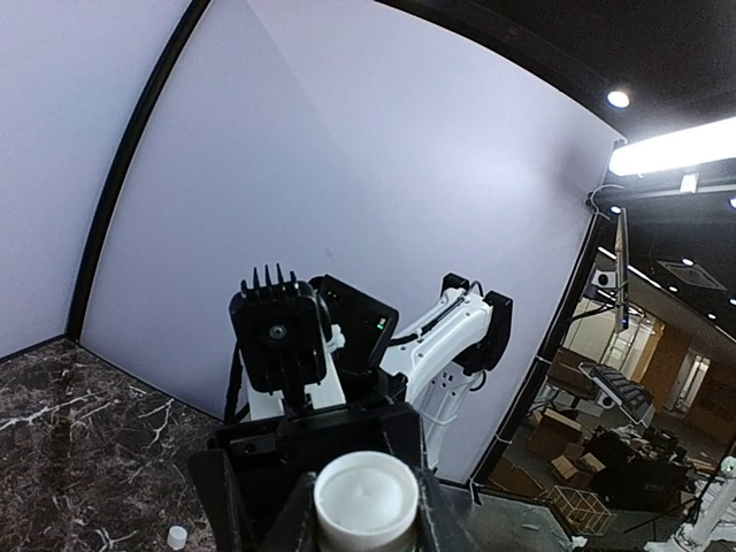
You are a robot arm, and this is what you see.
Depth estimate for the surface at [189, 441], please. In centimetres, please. Around 61.4 centimetres.
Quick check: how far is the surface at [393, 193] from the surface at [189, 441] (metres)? Around 0.601 metres.
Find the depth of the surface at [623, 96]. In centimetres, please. Around 192.4 centimetres.
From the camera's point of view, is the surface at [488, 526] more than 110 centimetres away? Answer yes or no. No.
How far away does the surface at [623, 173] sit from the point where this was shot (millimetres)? Around 592 millimetres.
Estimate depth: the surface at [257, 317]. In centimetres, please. Around 16.0 centimetres.
